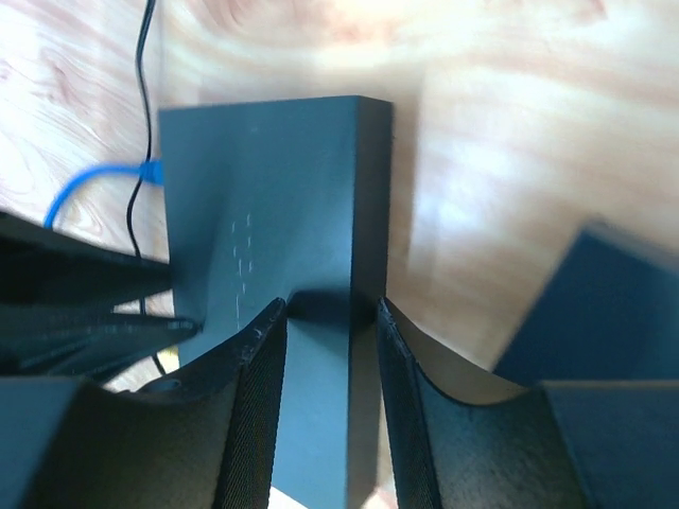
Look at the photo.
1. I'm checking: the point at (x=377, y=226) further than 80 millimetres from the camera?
yes
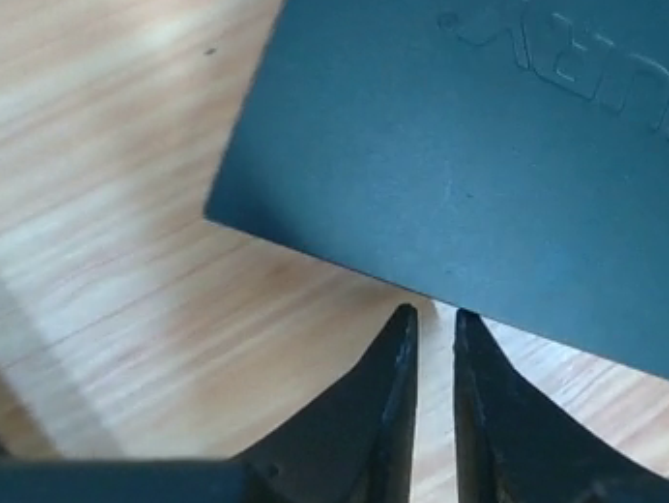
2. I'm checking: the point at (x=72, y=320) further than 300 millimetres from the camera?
no
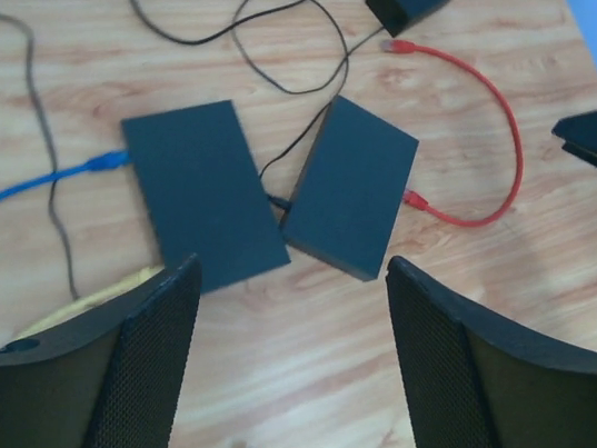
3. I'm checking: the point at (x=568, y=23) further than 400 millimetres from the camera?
yes
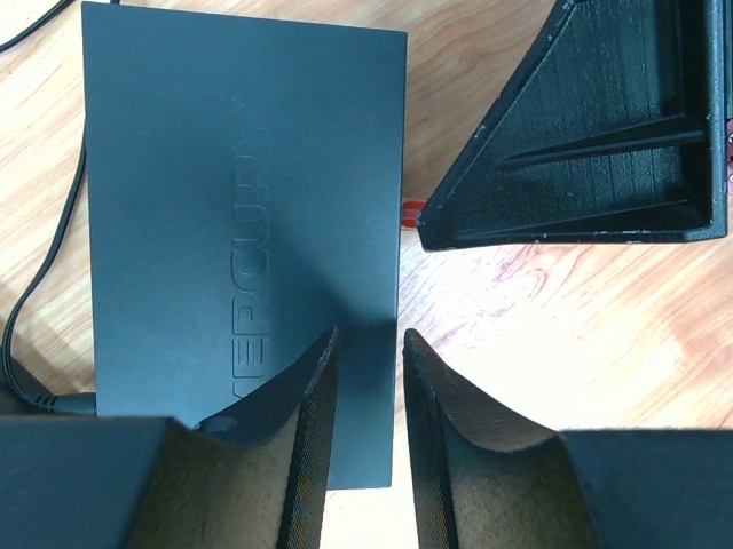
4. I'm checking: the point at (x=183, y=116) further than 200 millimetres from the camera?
no
